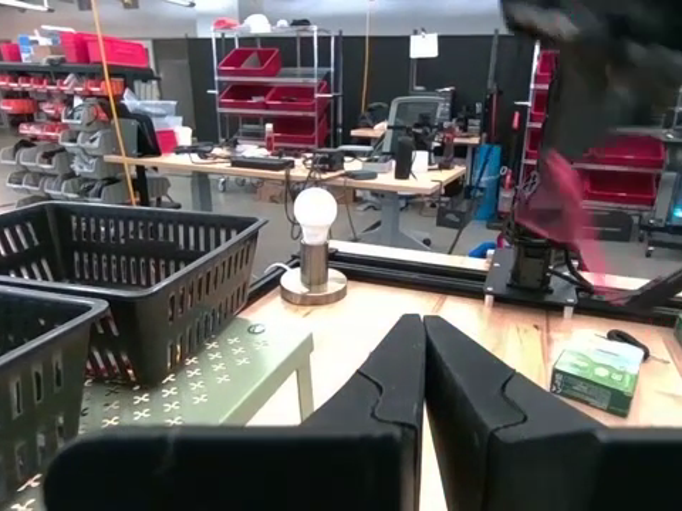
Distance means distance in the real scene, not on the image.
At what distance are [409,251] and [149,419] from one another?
0.68 meters

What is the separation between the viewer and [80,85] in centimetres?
255.6

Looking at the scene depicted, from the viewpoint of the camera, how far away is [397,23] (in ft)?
14.25

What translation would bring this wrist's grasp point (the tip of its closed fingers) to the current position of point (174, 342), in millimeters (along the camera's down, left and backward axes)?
(19, 95, -106)

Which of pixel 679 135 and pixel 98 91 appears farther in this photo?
pixel 679 135

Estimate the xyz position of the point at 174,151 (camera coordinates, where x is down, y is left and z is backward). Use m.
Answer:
(-0.558, 0.886, -2.550)

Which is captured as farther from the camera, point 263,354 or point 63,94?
point 63,94

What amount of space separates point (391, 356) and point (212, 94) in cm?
538.0

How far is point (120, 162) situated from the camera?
8.767ft

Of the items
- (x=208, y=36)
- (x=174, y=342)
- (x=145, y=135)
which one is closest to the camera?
(x=174, y=342)

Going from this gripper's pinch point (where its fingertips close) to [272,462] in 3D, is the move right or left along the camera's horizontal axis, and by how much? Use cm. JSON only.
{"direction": "left", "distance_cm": 2.5}

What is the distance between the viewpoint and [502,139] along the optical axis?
12.883ft

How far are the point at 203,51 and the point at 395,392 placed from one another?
555.1 cm

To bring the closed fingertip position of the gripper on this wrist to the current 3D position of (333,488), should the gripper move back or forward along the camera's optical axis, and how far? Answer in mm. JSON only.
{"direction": "back", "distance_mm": 72}

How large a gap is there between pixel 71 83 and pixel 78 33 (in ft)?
0.88

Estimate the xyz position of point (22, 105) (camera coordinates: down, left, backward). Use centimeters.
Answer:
(-90.1, 191.0, -293.5)

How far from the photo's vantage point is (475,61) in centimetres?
400.0

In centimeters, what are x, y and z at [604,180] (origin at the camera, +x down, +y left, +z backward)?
(-58.1, -205.1, -340.7)

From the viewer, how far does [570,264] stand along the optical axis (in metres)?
0.65

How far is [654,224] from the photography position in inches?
128.52

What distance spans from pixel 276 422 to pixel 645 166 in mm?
3811

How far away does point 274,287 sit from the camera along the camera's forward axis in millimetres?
703

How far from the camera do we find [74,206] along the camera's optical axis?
0.30 meters

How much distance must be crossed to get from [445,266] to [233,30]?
192.38 inches

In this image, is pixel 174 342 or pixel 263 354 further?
pixel 263 354

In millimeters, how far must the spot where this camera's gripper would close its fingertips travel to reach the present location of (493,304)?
570

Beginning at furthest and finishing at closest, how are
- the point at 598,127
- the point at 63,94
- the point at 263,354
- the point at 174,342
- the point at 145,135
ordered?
1. the point at 63,94
2. the point at 145,135
3. the point at 598,127
4. the point at 263,354
5. the point at 174,342
